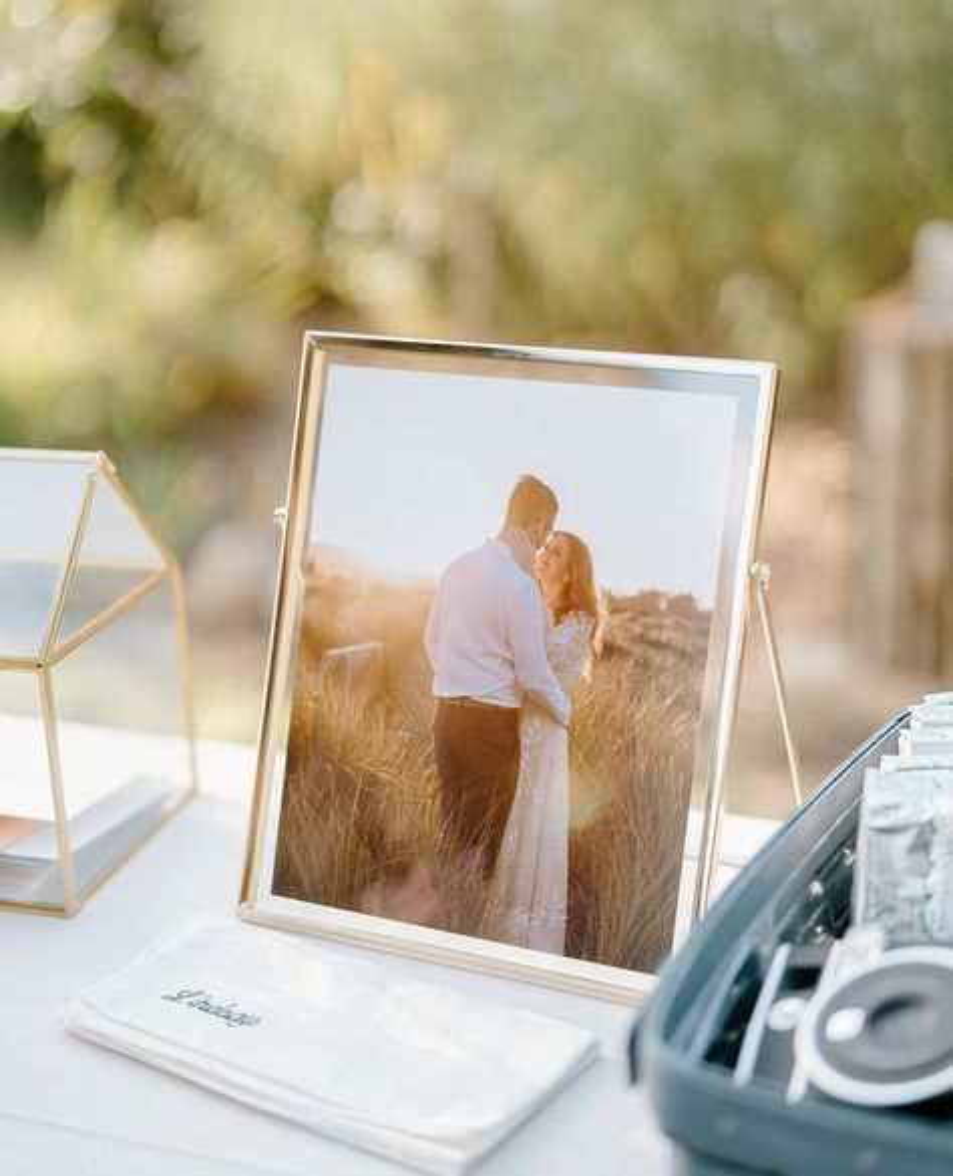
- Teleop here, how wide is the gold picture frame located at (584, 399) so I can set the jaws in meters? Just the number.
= 0.197
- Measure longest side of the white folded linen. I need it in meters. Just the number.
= 0.186
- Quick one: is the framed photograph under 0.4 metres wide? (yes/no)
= Yes.
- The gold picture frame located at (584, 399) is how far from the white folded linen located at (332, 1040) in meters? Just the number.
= 0.283
